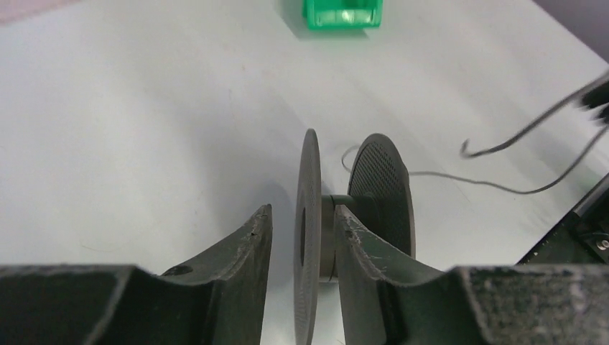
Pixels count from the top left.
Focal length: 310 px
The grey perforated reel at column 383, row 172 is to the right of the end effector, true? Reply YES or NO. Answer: YES
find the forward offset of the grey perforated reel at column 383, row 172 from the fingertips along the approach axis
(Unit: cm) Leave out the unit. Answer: 7.4
